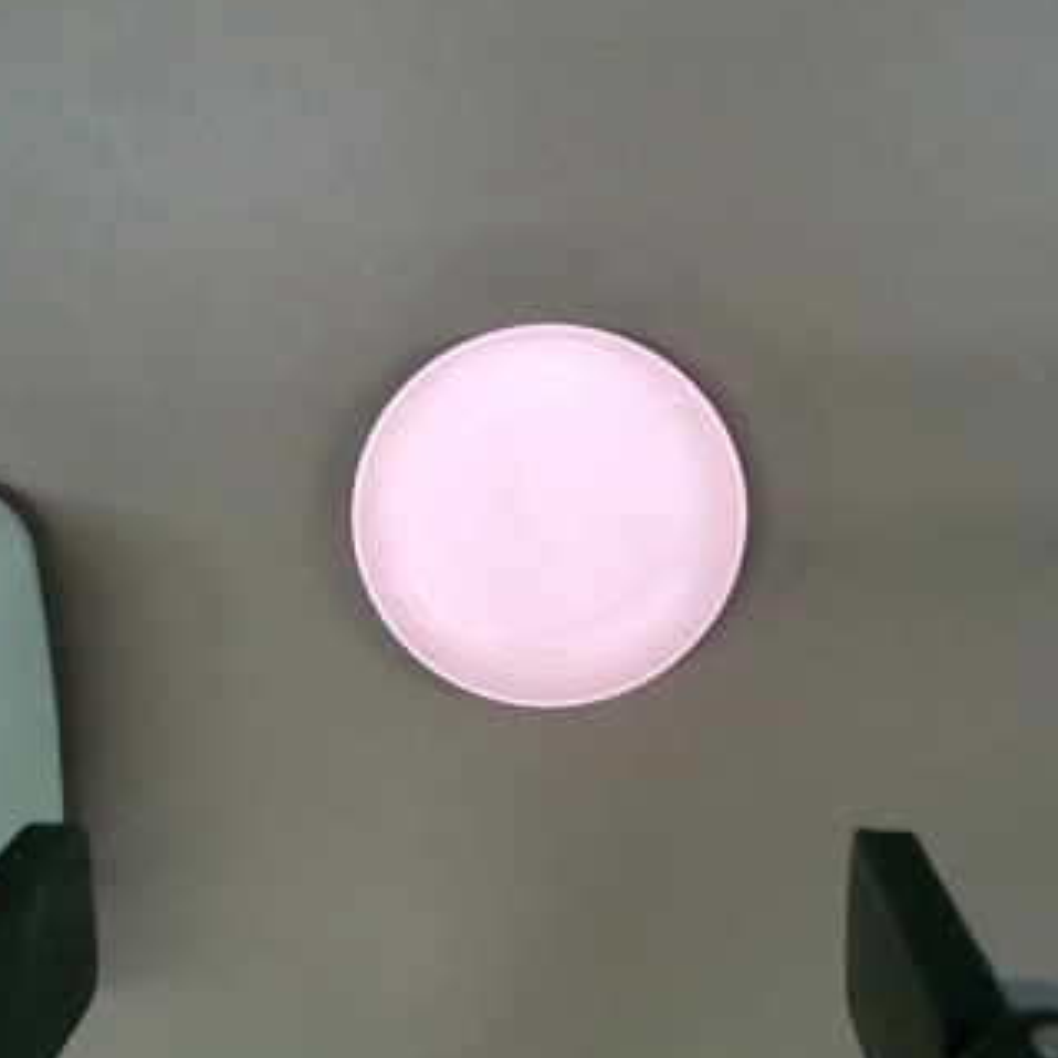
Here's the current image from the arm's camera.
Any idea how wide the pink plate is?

202 mm

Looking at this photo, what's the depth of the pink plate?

671 mm

